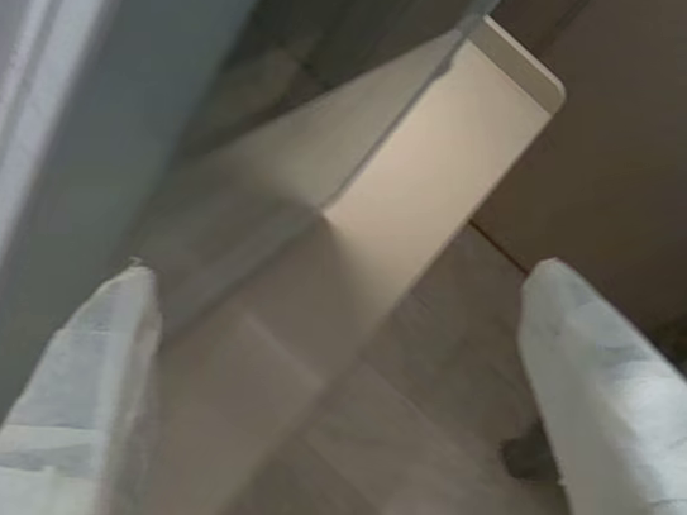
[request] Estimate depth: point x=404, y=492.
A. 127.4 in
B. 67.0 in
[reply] B
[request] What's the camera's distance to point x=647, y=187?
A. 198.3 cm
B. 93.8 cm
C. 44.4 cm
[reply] A
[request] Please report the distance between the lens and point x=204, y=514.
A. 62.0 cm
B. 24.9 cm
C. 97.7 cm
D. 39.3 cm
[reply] D
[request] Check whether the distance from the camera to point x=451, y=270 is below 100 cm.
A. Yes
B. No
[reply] B
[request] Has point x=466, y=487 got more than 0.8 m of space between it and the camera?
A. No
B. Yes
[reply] B
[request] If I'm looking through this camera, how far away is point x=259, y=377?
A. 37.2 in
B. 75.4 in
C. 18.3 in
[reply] C
